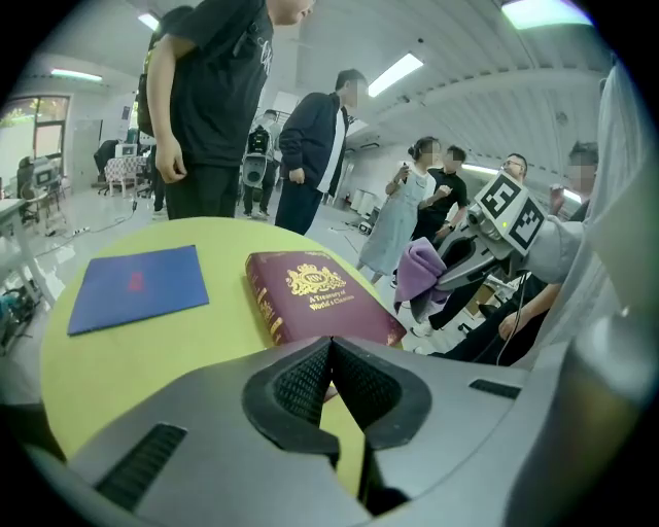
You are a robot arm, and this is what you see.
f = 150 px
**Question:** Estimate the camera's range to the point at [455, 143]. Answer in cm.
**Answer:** 251.6

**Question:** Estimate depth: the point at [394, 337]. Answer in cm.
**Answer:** 19.2

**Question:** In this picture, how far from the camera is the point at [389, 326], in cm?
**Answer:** 20.5

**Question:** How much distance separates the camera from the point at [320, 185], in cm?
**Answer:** 105.8

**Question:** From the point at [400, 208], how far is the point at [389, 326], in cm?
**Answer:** 116.5

